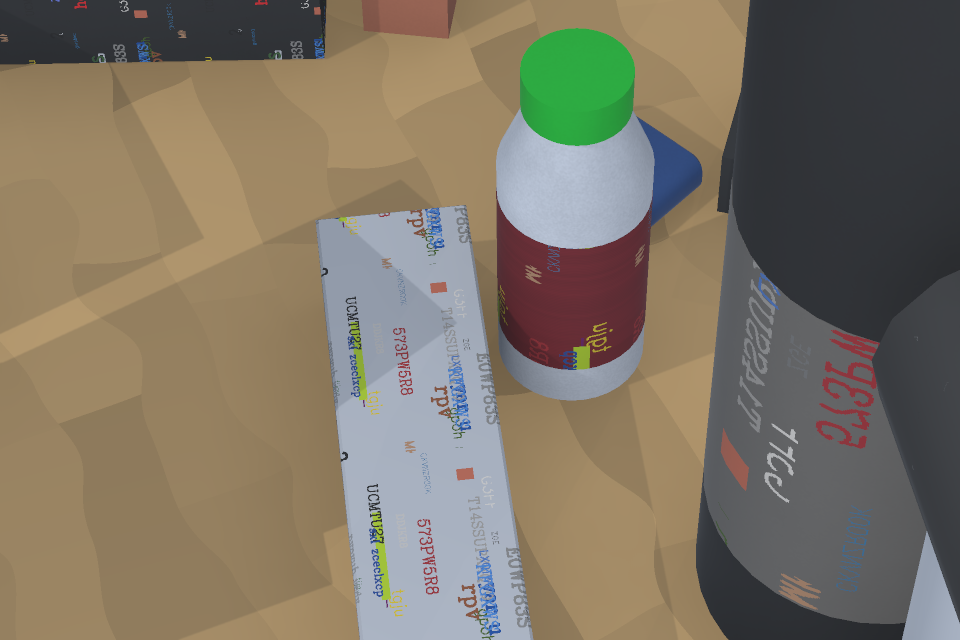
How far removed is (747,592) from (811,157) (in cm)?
17.3

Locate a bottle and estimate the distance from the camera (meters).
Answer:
(573, 219), 0.677 meters

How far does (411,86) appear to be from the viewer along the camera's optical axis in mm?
819

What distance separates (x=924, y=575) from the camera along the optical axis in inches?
21.57

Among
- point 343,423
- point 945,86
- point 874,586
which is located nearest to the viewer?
point 945,86

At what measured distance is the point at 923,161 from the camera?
51.0 centimetres

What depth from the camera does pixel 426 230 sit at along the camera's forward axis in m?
0.732

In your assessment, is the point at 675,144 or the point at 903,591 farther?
the point at 675,144

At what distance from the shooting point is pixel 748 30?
1.782ft

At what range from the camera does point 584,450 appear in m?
0.730

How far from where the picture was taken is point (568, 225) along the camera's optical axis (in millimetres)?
679

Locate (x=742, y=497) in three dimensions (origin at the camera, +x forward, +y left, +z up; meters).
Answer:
(0.638, -0.066, -0.045)

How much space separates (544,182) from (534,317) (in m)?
0.055

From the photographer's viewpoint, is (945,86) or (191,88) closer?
(945,86)

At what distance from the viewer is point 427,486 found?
0.678 metres

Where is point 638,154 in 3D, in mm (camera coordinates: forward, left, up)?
(678, -42, 44)

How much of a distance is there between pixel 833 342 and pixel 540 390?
18.7cm

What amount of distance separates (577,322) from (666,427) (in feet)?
0.153
